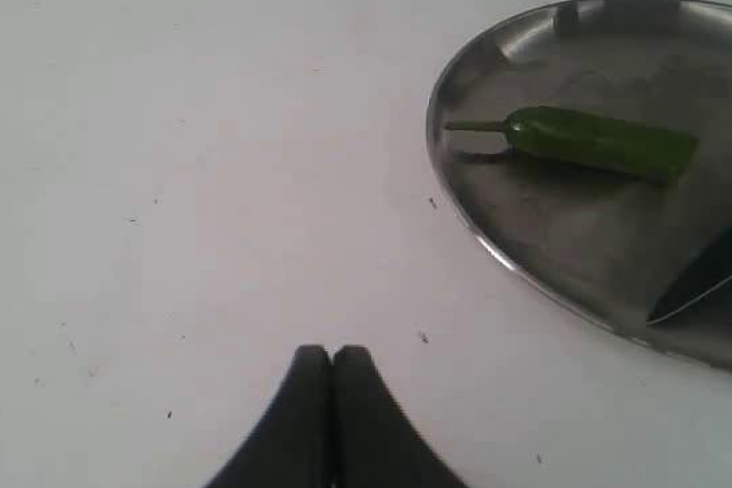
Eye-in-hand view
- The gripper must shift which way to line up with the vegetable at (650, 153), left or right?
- right
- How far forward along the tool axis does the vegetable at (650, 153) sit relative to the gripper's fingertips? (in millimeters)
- 199 millimeters
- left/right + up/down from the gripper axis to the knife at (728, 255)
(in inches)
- 6.7 inches to the right; 1.6 inches down
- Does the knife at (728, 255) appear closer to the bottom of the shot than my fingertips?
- no
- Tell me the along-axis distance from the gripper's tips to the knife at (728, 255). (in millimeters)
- 157 millimeters
